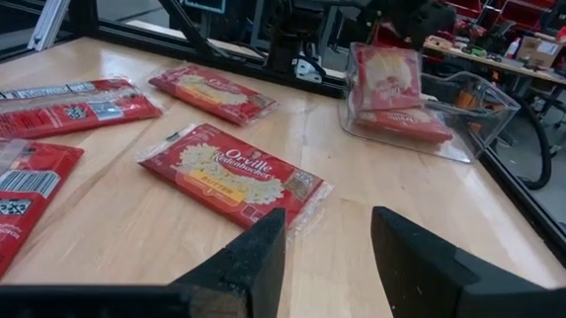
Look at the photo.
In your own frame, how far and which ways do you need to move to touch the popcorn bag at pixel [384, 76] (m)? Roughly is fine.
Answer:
right by 0.12 m; up by 0.01 m; forward by 0.39 m
